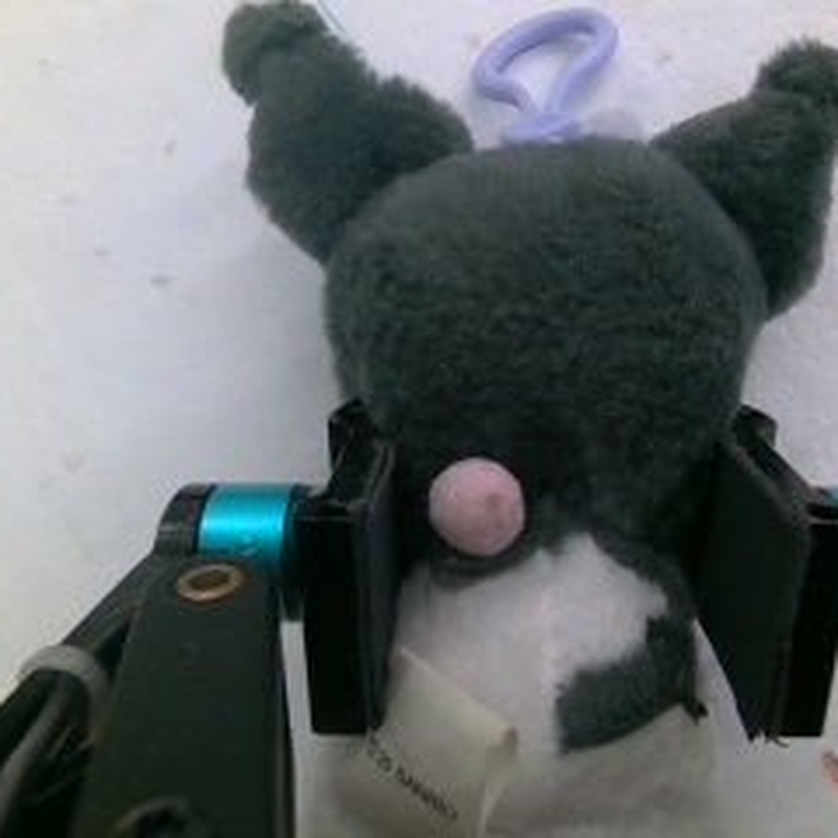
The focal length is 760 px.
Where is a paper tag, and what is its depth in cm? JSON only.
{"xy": [424, 776], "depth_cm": 7.6}
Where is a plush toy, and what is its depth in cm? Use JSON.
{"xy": [560, 274], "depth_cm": 7.8}
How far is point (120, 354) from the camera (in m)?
0.152
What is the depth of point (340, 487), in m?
0.077
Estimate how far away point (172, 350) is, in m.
0.150
